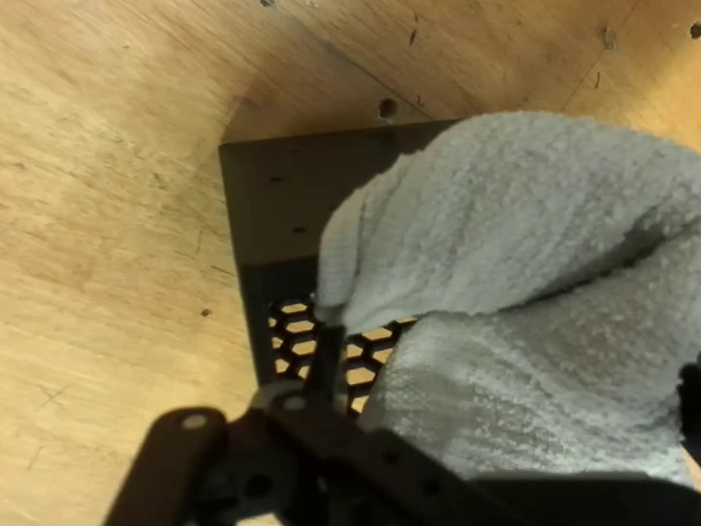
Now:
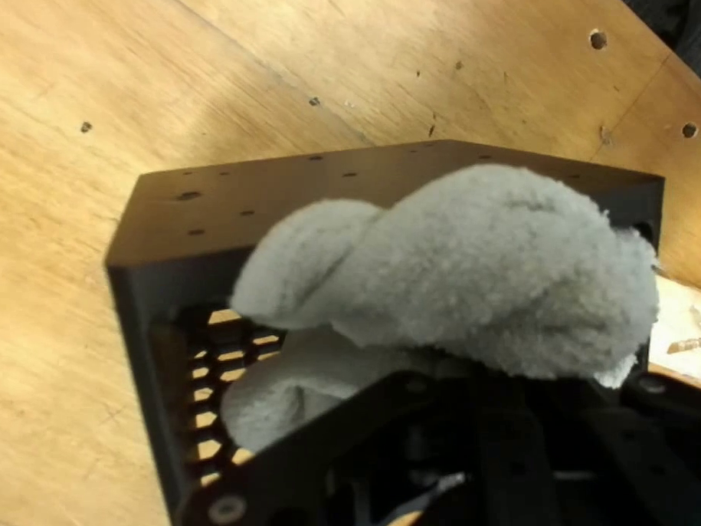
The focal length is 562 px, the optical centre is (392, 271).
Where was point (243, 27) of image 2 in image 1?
out of view
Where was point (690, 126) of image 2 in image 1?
[699, 25]
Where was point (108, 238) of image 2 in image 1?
[14, 189]
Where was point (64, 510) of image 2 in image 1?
[9, 504]
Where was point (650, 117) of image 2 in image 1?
[657, 15]
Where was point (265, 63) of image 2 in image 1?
out of view
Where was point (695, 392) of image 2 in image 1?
on the gripper
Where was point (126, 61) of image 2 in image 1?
out of view
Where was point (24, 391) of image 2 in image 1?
out of view
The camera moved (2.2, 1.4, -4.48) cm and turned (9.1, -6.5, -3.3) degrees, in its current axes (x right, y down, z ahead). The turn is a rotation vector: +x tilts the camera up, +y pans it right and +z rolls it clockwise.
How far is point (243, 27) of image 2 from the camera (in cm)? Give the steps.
Match in image 1: out of view, so can't triangulate
Depth: about 28.1 cm
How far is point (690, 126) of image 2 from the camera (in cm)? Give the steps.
Match in image 1: (699, 25)
Lens distortion: small
Without the rotation = (699, 25) rotated by (-9.1, 6.5, 3.3) degrees = (780, 132)
Parallax in x = 780 - 690 = 90 px
Pixels from centre = 780 - 392 = 388 px
Depth = (focal length * move right - pixels from centre * move ahead) / parallax = (562 * 2.2 - 388 * (-4.48)) / 90 = (1236.4 - (-1738.24)) / 90 = 2974.64 / 90 = 33.1 cm
